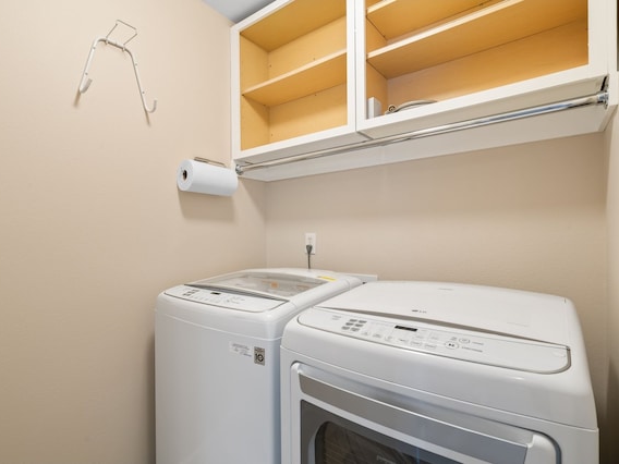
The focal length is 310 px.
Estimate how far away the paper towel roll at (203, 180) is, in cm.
140.3
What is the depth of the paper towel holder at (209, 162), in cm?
156.3
